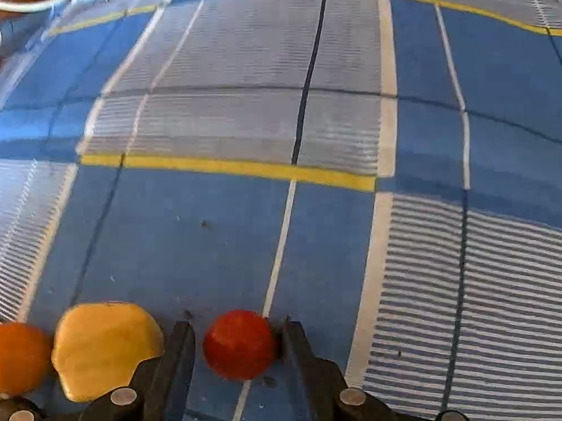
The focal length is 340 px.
How wide does the hand have to open to take the smooth red tomato at (239, 342), in millimeters? Digits only.
26
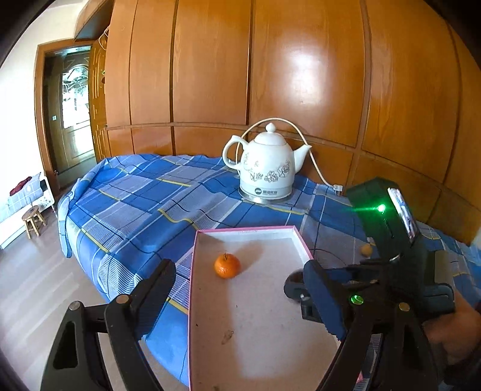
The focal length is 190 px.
How wide does the hand have to open to take the orange, in millimeters? Digits only.
39
